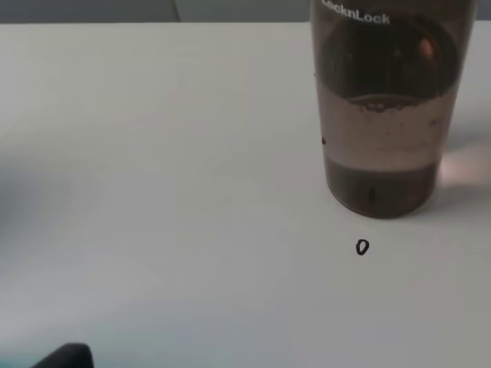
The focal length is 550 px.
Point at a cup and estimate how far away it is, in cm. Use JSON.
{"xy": [391, 54], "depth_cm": 23.5}
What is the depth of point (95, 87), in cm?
41.6
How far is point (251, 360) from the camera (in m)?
0.29
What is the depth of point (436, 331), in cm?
28.3
